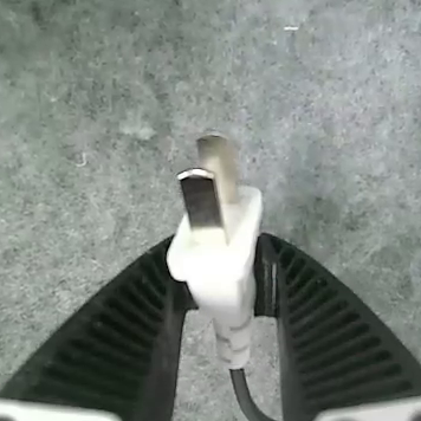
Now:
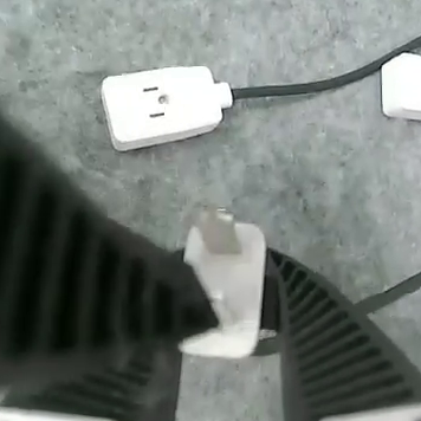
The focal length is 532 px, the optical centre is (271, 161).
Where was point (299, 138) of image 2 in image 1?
out of view
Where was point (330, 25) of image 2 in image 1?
out of view
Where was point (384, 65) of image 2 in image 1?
out of view
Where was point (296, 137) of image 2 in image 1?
out of view
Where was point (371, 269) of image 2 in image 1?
out of view
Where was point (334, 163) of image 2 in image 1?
out of view
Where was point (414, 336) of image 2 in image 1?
out of view
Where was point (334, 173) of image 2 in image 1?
out of view
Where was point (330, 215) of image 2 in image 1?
out of view
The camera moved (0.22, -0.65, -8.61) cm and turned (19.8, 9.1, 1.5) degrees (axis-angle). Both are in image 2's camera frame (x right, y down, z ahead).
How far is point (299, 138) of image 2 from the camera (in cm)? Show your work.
Match in image 1: out of view, so can't triangulate
Depth by eye ~ 26.9 cm
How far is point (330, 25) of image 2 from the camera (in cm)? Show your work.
Match in image 1: out of view, so can't triangulate
Depth by eye ~ 28.8 cm
